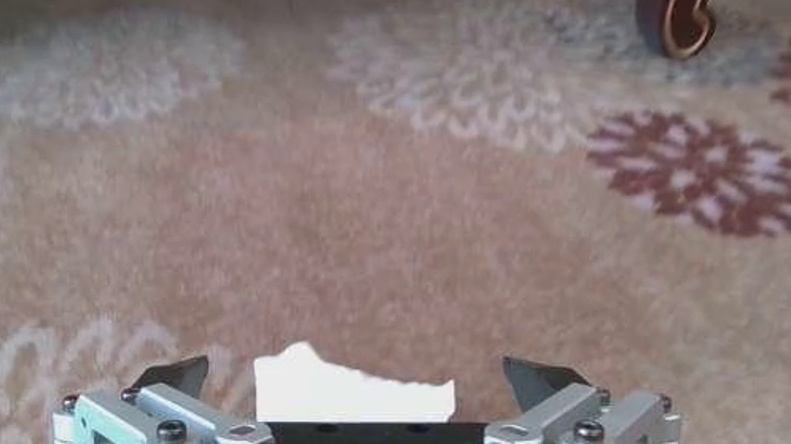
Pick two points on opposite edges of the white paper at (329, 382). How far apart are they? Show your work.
Actual span ≈ 12.6 cm
Opposite edges: (256, 381), (453, 385)
Span in pixels = √((453 − 256)² + (385 − 381)²) = 197 px
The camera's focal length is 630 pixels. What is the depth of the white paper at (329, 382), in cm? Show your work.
Depth = focal length × actual span ÷ span in pixels = 630 × 12.6 ÷ 197 = 40.3 cm
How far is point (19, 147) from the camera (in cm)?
62.8
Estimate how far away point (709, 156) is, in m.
0.62
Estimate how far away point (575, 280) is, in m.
0.48
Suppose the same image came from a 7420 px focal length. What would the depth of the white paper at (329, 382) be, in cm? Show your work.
Depth = focal length × actual span ÷ span in pixels = 7420 × 12.6 ÷ 197 = 474.6 cm
